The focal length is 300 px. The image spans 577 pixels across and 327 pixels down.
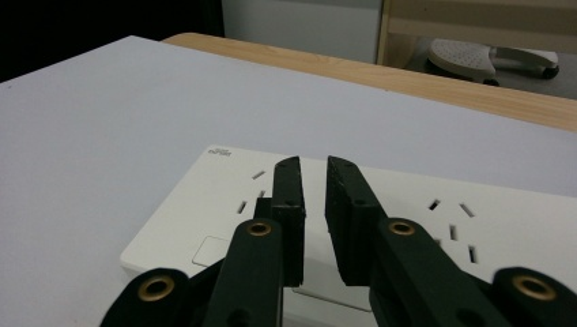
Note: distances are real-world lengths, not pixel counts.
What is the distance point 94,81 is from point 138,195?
0.224m

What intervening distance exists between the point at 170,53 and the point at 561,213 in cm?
40.9

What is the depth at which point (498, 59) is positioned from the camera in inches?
65.62

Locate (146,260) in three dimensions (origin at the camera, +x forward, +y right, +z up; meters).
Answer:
(0.125, -0.060, -0.041)

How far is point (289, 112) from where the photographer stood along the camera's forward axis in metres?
0.252

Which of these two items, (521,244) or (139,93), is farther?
(139,93)

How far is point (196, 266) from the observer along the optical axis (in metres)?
0.113

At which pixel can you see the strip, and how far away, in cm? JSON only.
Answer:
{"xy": [204, 225], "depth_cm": 13.6}

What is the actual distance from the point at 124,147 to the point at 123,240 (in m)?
0.095

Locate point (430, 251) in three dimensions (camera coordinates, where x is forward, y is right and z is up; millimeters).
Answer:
(62, 30, -19)

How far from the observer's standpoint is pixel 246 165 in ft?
0.544

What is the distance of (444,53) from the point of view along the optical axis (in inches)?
60.69

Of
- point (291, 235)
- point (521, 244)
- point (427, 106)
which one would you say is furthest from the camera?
point (427, 106)

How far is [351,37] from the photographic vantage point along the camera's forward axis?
130.8 centimetres

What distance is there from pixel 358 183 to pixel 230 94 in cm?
22.9

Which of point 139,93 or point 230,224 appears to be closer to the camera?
point 230,224

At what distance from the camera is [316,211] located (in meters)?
0.125

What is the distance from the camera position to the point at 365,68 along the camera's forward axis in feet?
1.168
